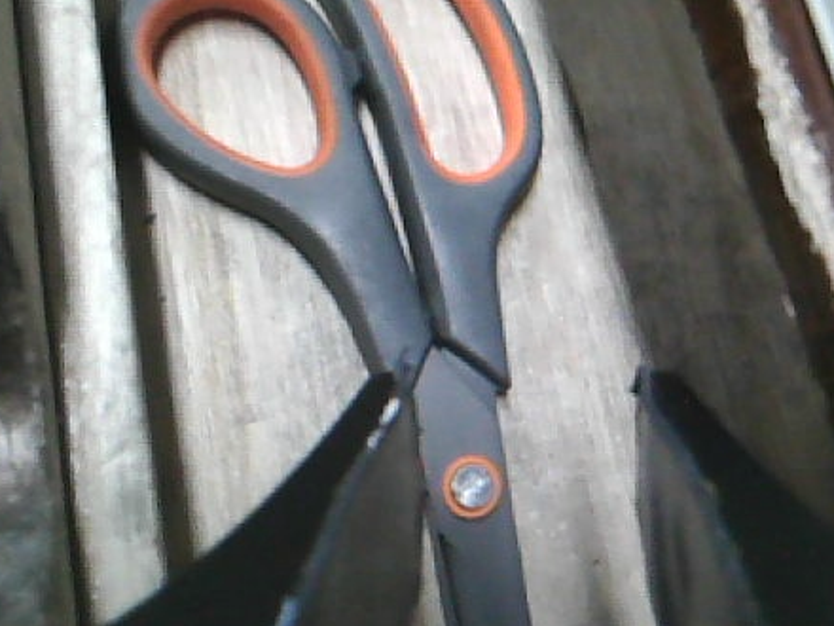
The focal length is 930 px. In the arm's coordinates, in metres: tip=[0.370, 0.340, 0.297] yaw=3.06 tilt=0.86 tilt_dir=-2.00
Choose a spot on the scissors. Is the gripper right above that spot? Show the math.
Scissors: pixel (423, 319)
Going straight down, the gripper lands at: (432, 490)
Error right in the picture ≈ -0.002 m
Error up in the picture ≈ 0.029 m
Picture right, in the arm's axes = (cos(yaw), sin(yaw)) = (cos(3.06), sin(3.06)) = (-0.997, 0.082)
Picture up, in the arm's axes = (-sin(yaw), cos(yaw)) = (-0.082, -0.997)
Move = error right * picture right + error up * picture up = -0.002 * (-0.997, 0.082) + 0.029 * (-0.082, -0.997) = (0.000, -0.029) m
New position = tip + move = (0.370, 0.340) + (0.000, -0.029) = (0.370, 0.311) m
Distance to move = sqrt(0.000^2 + (-0.029)^2) = 0.029 m
Lined up (within 0.02 m)? 0.029 >= 0.02, so no
